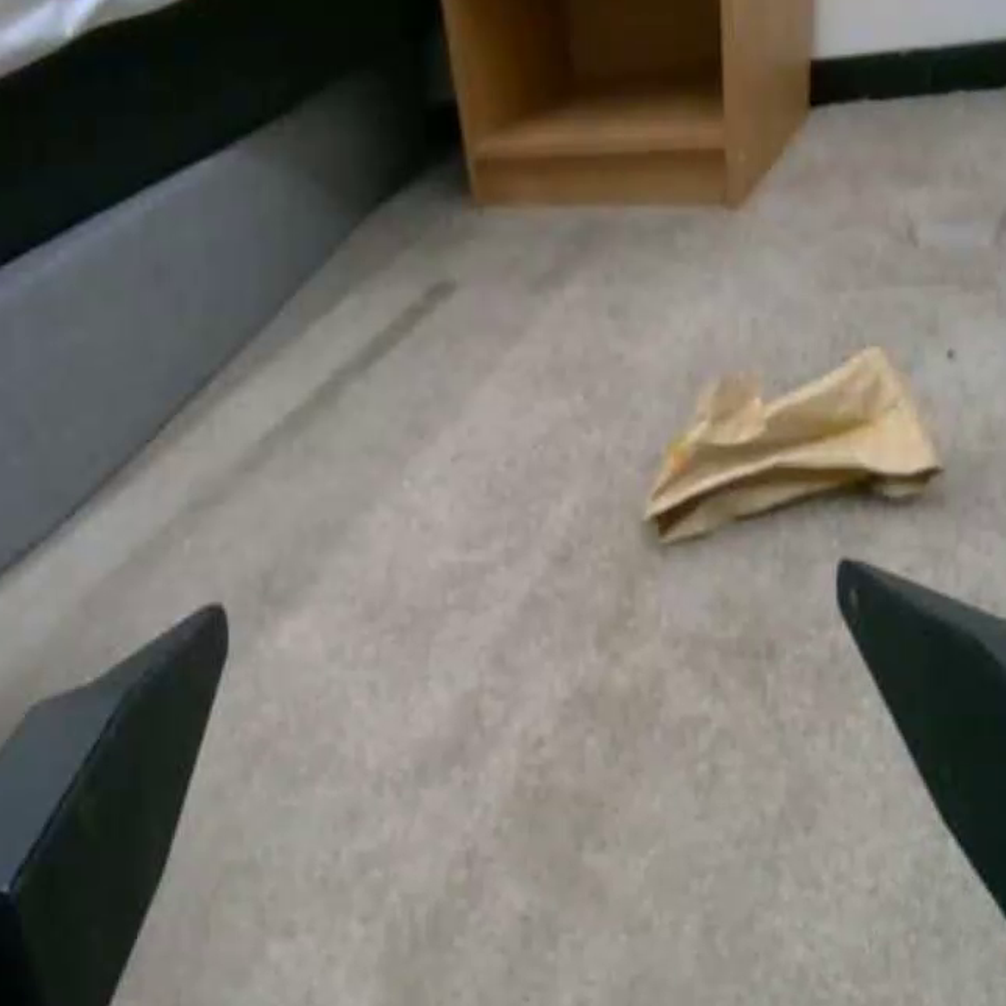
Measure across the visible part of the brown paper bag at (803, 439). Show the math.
Physical span ~ 16.9 cm
Edge pixels: (664, 469), (919, 416)
Span in the image = sqrt((919 - 664)**2 + (469 - 416)**2) = 260 px
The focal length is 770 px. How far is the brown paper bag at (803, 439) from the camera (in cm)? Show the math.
Distance = focal length * physical span / span in the image = 770 * 16.9 / 260 = 50.0 cm
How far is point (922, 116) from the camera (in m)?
0.999
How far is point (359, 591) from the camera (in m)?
0.584
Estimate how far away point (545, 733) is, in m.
0.448
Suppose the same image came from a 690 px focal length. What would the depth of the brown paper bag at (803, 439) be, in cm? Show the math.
Distance = focal length * physical span / span in the image = 690 * 16.9 / 260 = 44.8 cm
